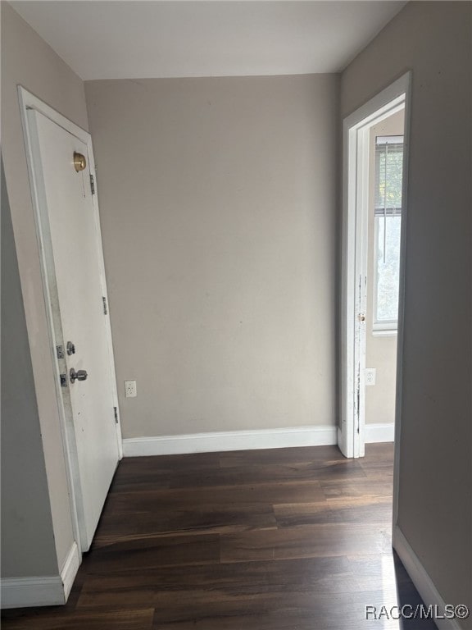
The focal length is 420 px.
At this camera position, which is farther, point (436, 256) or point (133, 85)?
point (133, 85)

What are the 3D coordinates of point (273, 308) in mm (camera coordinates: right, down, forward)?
(241, -40, 2713)

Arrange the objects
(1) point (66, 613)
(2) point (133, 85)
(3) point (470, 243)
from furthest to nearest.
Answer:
(2) point (133, 85)
(1) point (66, 613)
(3) point (470, 243)

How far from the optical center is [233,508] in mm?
2301

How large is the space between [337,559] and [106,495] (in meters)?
1.31

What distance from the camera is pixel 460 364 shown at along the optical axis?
1355mm

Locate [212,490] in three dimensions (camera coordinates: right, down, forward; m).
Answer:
(-0.14, 1.03, 2.46)

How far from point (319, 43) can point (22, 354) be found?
191 centimetres

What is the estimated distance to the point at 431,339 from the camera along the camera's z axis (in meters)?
1.53

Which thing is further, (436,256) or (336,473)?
(336,473)

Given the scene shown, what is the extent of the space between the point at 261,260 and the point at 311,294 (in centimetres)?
40

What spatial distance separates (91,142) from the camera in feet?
7.97

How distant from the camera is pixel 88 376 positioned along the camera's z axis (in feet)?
7.10

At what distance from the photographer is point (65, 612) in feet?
5.60

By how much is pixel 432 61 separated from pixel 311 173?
1.14 meters

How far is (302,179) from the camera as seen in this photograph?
8.41 ft

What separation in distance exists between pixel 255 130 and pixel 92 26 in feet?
3.47

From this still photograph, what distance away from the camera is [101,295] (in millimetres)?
2537

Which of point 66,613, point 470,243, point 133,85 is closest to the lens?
point 470,243

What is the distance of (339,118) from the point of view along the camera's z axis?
8.16ft

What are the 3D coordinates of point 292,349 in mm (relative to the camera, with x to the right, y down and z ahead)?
(376, 230, 2773)

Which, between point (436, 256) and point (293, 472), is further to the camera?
point (293, 472)

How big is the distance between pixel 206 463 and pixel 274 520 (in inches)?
26.9
